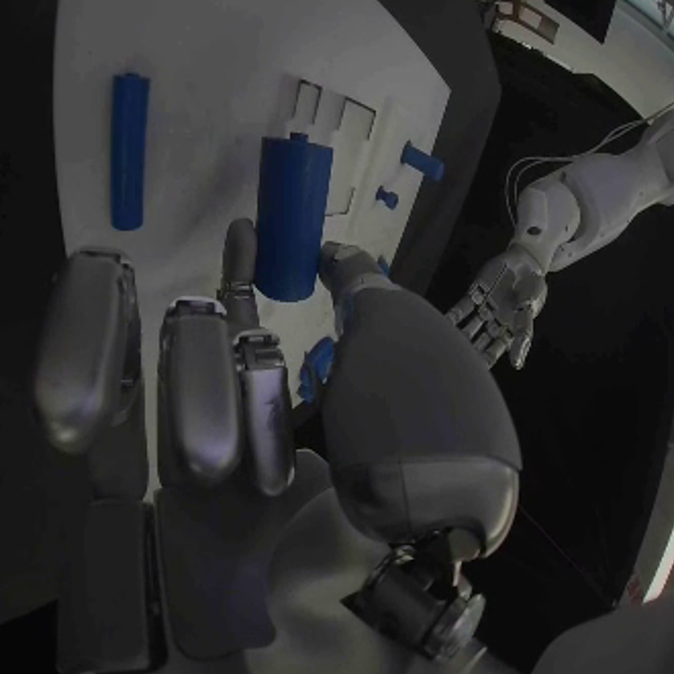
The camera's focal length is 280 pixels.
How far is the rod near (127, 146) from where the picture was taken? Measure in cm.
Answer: 7.0
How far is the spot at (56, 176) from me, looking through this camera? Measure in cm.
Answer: 6.2
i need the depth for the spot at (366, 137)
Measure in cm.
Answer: 17.8
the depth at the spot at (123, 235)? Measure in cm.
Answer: 9.7
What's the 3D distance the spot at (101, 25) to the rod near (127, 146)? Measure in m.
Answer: 0.041
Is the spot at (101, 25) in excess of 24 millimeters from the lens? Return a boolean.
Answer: True
